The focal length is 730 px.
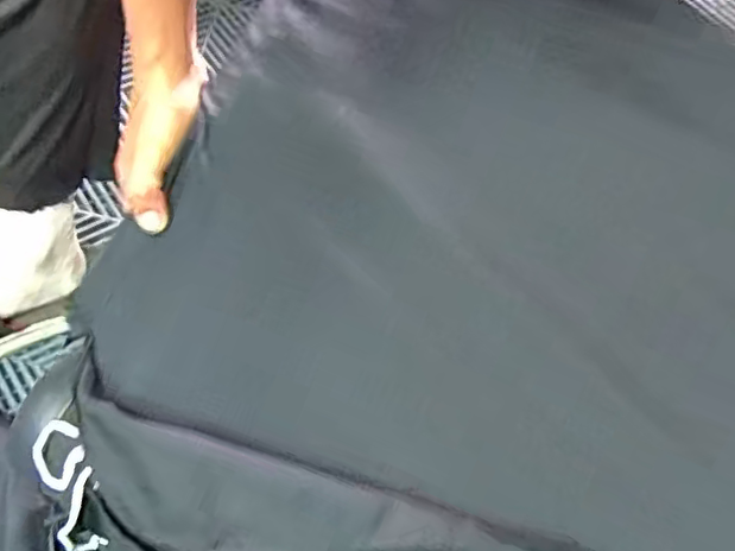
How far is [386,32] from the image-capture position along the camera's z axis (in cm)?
50.9

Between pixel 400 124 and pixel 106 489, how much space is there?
0.304 m

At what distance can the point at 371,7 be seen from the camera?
1.688ft

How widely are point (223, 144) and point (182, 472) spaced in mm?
220

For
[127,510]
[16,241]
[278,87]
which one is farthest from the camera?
[16,241]

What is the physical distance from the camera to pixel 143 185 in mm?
467

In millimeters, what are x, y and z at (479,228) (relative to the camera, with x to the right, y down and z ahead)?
(65, -27, 478)

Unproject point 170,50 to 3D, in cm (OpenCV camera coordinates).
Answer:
(-12.9, -14.4, 46.9)

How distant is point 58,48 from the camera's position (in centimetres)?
54.7

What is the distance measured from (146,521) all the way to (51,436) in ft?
0.303

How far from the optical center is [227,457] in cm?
42.7

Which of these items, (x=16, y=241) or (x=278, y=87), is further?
(x=16, y=241)

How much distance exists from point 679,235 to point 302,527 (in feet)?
0.931

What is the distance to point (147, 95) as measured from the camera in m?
0.484

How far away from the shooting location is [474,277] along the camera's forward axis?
18.54 inches

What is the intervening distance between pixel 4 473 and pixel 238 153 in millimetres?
362

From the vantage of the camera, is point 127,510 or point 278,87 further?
point 278,87

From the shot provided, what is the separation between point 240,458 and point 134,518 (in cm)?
8.2

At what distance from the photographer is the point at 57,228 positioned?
674 mm

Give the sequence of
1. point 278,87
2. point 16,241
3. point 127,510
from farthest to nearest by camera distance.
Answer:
1. point 16,241
2. point 278,87
3. point 127,510

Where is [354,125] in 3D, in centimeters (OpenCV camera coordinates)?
(-1.2, -9.7, 49.5)

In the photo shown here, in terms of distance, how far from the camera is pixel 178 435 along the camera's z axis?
1.415ft
